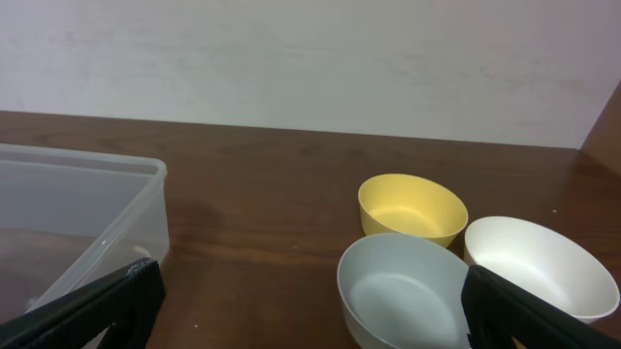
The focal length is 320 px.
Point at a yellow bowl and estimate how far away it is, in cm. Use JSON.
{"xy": [408, 206], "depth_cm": 41.3}
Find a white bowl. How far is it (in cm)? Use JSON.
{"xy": [514, 246], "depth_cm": 33.7}
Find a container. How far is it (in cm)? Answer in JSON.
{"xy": [82, 208], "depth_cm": 31.3}
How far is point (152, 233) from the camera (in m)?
0.289
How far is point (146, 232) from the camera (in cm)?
27.7
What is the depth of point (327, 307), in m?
0.285
